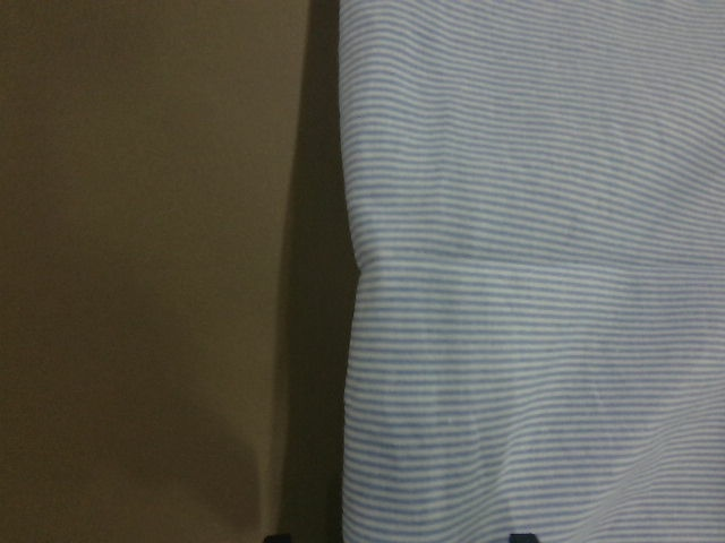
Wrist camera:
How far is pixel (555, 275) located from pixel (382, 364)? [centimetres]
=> Around 6 centimetres.
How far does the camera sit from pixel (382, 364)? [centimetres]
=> The depth is 14 centimetres.
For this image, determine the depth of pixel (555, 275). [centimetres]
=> The depth is 16 centimetres.
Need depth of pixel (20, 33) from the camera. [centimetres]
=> Depth: 15 centimetres.
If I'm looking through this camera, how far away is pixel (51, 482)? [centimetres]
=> Somewhere near 15 centimetres.
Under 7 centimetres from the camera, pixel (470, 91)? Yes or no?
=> No
